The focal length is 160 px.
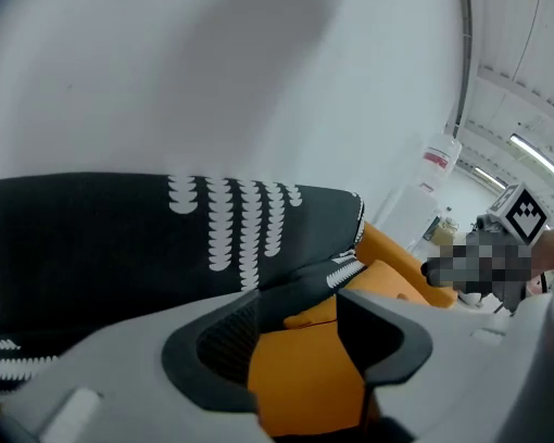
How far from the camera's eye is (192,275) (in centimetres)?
30.1

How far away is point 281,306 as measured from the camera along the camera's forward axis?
41.9 cm

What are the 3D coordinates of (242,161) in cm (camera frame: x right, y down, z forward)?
(-7.5, -12.8, 33.9)

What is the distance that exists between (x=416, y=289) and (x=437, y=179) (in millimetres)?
892

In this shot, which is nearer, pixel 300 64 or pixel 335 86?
pixel 300 64

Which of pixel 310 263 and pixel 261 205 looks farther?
pixel 310 263

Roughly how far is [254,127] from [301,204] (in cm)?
22.9

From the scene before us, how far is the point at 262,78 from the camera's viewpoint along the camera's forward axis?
0.811 ft

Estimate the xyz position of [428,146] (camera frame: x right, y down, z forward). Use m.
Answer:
(1.141, -0.573, 0.864)

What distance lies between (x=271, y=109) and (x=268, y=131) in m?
0.049

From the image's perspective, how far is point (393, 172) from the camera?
0.907m

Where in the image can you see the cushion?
(301, 393)

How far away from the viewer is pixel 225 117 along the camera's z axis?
26.4 centimetres

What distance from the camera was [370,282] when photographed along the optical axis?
17.68 inches

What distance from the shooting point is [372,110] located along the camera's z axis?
0.451m

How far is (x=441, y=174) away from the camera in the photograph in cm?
82.5

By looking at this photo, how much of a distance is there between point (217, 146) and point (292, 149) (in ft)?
0.613

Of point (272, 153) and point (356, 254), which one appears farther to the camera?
point (356, 254)
